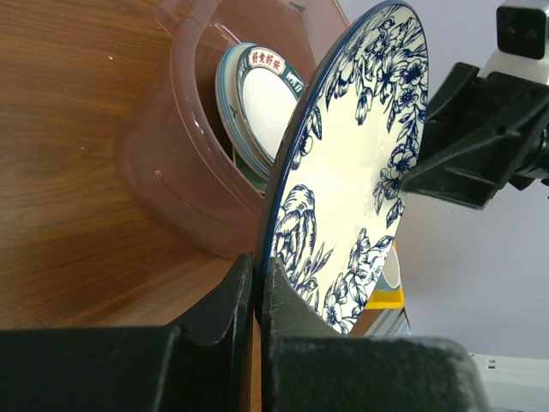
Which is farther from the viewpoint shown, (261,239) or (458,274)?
(458,274)

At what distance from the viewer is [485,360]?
0.712 metres

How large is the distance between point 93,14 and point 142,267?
0.274 m

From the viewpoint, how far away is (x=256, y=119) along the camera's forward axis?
1.406 feet

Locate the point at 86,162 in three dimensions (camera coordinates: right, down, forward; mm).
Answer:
(-181, -43, 310)

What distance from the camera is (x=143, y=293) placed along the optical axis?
32.3 centimetres

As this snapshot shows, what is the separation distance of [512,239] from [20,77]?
0.807m

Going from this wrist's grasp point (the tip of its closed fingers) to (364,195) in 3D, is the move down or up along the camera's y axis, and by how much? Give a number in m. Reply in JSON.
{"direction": "up", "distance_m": 0.034}

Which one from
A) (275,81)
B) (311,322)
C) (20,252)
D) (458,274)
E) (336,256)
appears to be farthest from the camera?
(458,274)

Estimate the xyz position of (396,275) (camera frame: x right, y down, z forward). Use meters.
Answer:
(0.197, 0.113, 0.563)

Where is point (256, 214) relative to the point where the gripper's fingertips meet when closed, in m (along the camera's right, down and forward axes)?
(-0.009, -0.020, 0.100)

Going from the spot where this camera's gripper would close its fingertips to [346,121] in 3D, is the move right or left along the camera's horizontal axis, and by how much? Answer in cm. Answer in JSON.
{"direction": "right", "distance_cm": 4.5}

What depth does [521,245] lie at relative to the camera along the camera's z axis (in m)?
0.656

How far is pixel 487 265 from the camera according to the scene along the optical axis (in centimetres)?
69.7

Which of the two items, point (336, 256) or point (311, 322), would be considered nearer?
point (311, 322)

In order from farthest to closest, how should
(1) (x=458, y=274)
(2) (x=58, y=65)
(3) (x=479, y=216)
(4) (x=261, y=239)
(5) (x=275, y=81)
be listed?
(1) (x=458, y=274)
(3) (x=479, y=216)
(5) (x=275, y=81)
(2) (x=58, y=65)
(4) (x=261, y=239)

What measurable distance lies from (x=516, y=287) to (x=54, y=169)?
80.3 cm

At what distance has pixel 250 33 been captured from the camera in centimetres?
58.6

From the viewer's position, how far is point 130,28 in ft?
1.268

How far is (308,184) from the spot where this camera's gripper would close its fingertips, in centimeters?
4.6

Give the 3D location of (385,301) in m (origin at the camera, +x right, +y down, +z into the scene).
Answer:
(0.196, 0.173, 0.620)

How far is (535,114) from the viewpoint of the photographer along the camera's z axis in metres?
0.240

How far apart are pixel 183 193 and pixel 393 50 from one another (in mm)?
204

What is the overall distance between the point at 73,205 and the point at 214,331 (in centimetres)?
28.0

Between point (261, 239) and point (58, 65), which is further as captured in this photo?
point (58, 65)

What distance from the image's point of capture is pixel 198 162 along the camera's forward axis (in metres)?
0.255

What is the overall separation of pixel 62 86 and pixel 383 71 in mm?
290
